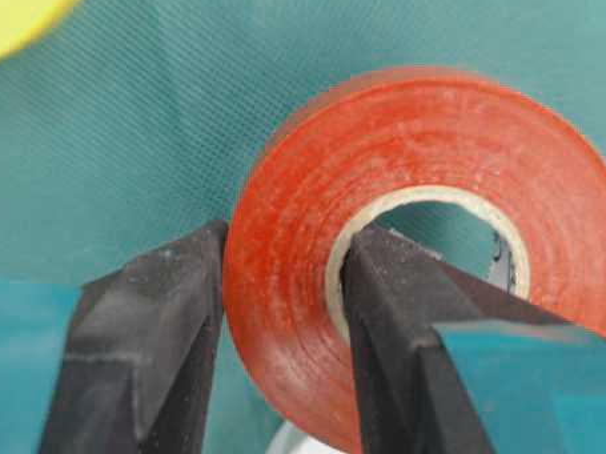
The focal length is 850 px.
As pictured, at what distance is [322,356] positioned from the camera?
14.9 centimetres

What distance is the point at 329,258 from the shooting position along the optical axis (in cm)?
14.3

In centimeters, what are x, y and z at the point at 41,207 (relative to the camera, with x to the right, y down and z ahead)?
(-6.0, -0.5, 19.3)

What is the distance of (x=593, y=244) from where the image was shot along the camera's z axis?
13.9 centimetres

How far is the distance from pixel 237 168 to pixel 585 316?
84 mm

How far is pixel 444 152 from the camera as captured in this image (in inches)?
5.33

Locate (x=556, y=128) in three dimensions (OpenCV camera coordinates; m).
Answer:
(0.039, -0.015, 0.132)

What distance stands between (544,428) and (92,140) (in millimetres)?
141

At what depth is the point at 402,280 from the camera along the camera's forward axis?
4.46 inches

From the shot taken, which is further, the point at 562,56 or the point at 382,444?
the point at 562,56

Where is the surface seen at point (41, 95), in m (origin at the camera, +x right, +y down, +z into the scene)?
(-0.058, -0.029, 0.186)

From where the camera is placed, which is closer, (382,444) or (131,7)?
(382,444)

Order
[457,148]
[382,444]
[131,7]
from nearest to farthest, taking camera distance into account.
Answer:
[382,444]
[457,148]
[131,7]

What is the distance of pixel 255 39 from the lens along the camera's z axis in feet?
0.603

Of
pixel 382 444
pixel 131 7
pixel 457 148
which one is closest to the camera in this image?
pixel 382 444

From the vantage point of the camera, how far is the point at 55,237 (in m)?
0.196

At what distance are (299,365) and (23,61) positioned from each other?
0.092m

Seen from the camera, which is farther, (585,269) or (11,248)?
(11,248)

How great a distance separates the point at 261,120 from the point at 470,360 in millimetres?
118

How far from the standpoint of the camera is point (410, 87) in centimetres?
13.2

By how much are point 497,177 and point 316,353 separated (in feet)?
0.142

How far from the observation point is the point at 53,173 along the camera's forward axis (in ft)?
0.627

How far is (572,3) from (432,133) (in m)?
0.072
